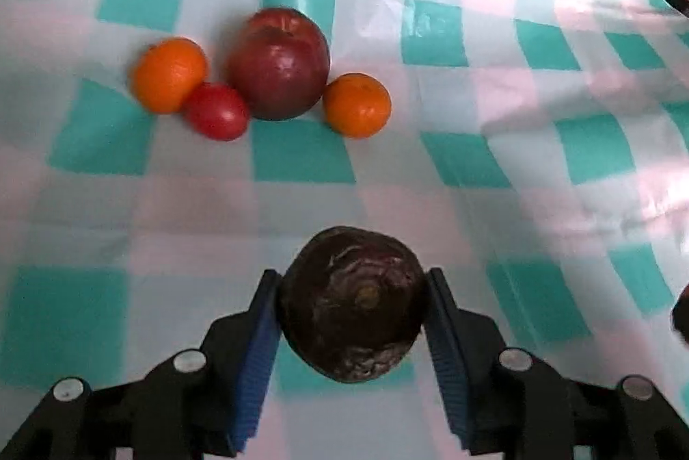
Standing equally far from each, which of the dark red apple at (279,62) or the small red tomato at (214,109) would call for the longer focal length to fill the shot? the small red tomato
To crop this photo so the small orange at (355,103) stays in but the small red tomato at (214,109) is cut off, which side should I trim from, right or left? left
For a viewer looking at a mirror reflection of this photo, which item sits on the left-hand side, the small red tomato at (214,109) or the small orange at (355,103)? the small orange
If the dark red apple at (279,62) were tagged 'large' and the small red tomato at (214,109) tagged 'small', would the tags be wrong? no
